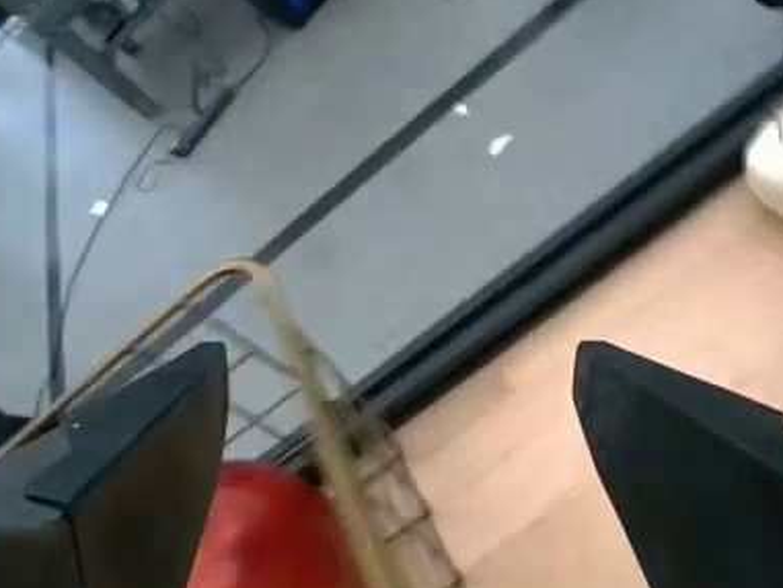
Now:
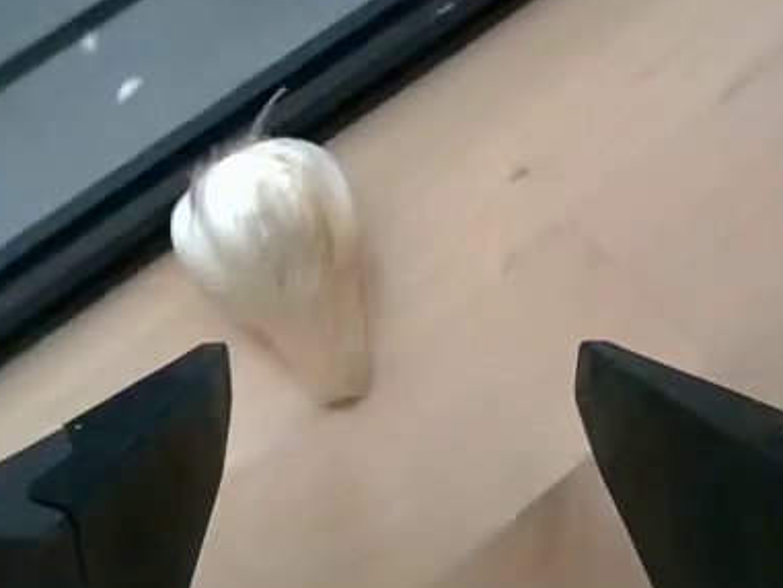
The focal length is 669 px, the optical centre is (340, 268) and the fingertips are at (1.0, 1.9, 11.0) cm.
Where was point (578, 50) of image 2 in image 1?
out of view
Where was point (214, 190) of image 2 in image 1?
out of view
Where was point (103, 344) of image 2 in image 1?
[650, 277]
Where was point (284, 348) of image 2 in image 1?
out of view
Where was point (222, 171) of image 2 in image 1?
out of view
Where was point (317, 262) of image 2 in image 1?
out of view
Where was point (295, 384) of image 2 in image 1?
out of view
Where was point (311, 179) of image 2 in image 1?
out of view
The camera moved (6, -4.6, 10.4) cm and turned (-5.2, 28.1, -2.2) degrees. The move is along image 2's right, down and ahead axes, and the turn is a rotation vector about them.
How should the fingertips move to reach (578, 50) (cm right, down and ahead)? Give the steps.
In image 1: out of view, so can't triangulate
Depth by eye ≈ 19.7 cm
Right of the camera = (x − centre x) × depth / focal length = (578 − 340) × 19.7 / 669 = 7.0 cm
Down from the camera = (y − centre y) × depth / focal length = (50 − 268) × 19.7 / 669 = -6.4 cm
Offset = (right, down, depth) − fingertips = (7.0, -6.4, 19.7) − (1.0, 1.9, 11.0) = (6.0, -8.3, 8.7) cm
Between the fingers? no
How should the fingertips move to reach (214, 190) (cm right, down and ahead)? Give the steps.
In image 1: out of view, so can't triangulate
Depth by eye ≈ 14.4 cm
Right of the camera = (x − centre x) × depth / focal length = (214 − 340) × 14.4 / 669 = -2.7 cm
Down from the camera = (y − centre y) × depth / focal length = (190 − 268) × 14.4 / 669 = -1.7 cm
Offset = (right, down, depth) − fingertips = (-2.7, -1.7, 14.4) − (1.0, 1.9, 11.0) = (-3.7, -3.6, 3.4) cm
Between the fingers? no
